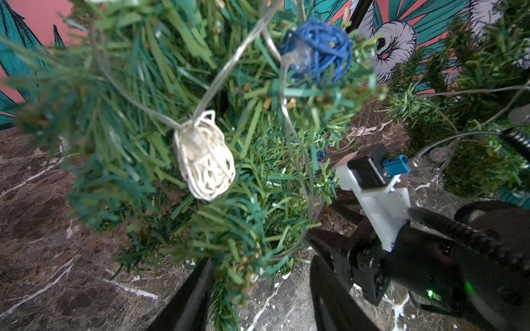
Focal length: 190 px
[request] how far do the fingers have to go forward to get to the small bulb seen at column 440, row 153
Measure in inches.
[reply] About 5.7 in.
[request] Before grasping the small bulb seen at column 440, row 153, does the gripper need to go left?
[reply] No.
